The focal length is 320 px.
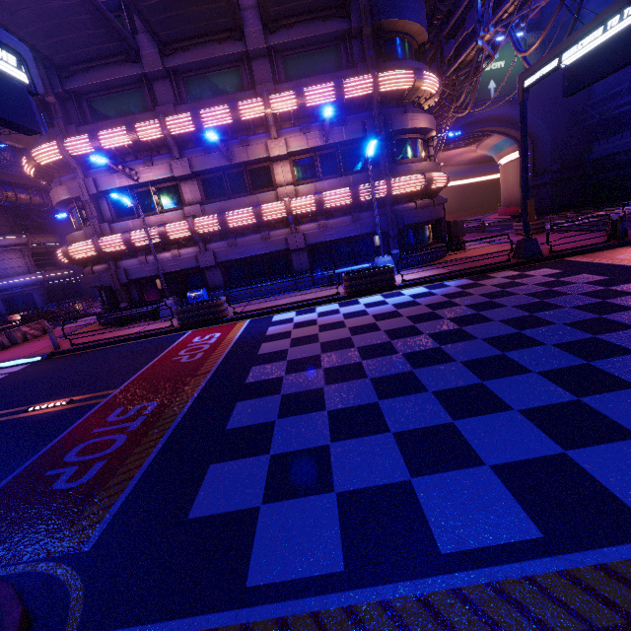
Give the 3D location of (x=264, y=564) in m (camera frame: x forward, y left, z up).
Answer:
(3.09, 0.50, -2.44)

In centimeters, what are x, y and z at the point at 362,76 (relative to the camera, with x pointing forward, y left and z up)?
(1468, -218, 1112)

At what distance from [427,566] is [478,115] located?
145 feet

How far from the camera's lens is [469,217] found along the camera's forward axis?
7188 cm

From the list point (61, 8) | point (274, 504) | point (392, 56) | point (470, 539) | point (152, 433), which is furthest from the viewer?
point (392, 56)

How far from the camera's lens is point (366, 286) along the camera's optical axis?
13750 mm

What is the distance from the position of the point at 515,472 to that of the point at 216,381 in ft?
20.8

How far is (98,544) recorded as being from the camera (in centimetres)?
370

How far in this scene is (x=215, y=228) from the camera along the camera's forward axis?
1625cm

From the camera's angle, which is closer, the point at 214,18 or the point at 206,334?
the point at 206,334

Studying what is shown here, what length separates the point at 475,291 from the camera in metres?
11.1

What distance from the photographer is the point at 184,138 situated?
15.7m

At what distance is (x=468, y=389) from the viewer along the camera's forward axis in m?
5.31

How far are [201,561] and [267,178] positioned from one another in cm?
1705

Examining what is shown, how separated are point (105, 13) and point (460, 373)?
60.0 feet

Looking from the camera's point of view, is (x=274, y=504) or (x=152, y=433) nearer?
(x=274, y=504)

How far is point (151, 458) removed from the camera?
16.9 ft

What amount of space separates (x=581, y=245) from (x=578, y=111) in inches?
1352

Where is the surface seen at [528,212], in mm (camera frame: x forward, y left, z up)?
(13492, -9128, 4406)

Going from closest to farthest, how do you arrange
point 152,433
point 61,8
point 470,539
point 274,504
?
point 470,539 → point 274,504 → point 152,433 → point 61,8

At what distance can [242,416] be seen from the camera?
5902mm

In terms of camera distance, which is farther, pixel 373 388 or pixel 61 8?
pixel 61 8

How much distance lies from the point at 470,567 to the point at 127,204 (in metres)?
17.6
